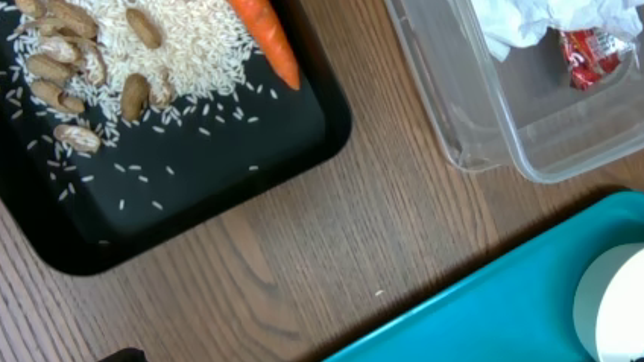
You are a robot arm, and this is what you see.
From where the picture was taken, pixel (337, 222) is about 34.2 cm away.
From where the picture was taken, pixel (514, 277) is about 35.9 cm away.
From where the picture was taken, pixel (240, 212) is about 33.4 cm away.
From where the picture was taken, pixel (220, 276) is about 33.5 cm away.
